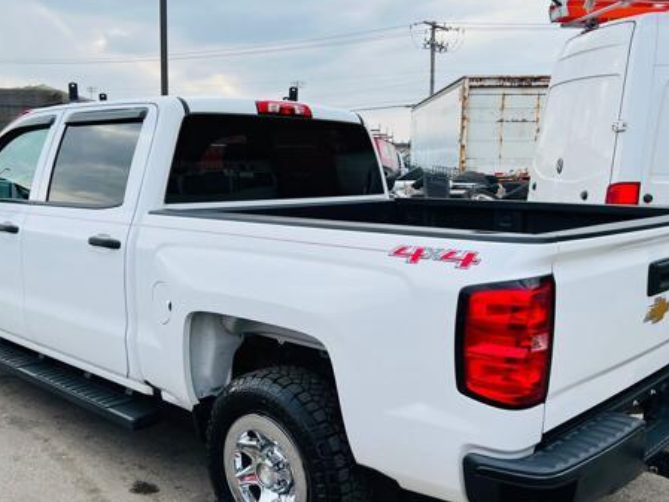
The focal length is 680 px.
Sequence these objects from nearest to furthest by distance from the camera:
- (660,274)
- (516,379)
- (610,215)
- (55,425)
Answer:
(516,379)
(660,274)
(610,215)
(55,425)

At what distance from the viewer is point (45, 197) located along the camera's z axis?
3986 millimetres

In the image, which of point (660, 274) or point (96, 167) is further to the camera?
point (96, 167)

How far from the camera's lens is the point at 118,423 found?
3.38 m

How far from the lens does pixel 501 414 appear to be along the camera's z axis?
2.11 metres

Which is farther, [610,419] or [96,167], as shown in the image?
[96,167]

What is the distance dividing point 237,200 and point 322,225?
1.35 meters

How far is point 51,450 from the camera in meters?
3.96

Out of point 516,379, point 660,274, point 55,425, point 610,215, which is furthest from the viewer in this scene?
point 55,425

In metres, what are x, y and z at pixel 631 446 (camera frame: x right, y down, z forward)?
(1.03, 0.68, 2.35)

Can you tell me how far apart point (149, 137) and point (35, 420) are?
223 cm

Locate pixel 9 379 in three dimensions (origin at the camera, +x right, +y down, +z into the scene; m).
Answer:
(-2.52, 1.00, 5.23)

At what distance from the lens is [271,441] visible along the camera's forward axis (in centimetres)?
277

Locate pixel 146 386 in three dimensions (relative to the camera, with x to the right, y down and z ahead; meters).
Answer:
(-0.94, 0.68, 3.36)

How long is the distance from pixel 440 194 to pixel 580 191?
1987mm

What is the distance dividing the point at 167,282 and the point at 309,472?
3.56ft

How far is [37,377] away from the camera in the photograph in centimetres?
396

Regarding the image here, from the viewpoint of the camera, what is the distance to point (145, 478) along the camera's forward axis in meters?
3.65

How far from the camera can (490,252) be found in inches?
82.4

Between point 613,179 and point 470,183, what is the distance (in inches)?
315

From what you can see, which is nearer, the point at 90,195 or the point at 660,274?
the point at 660,274

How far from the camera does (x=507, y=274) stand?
6.72 ft

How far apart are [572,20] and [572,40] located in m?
0.57
